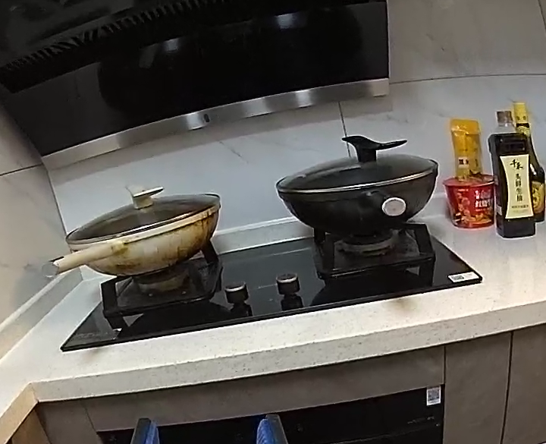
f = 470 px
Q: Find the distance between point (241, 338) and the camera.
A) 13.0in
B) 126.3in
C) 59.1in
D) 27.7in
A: D) 27.7in
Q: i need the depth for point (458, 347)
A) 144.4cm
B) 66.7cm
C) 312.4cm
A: B) 66.7cm
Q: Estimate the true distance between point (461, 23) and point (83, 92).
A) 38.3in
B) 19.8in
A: A) 38.3in
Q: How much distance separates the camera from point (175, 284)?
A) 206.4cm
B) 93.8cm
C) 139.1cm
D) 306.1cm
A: B) 93.8cm
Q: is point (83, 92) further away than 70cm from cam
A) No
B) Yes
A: B) Yes
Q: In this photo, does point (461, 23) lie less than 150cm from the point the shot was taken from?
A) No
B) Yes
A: B) Yes
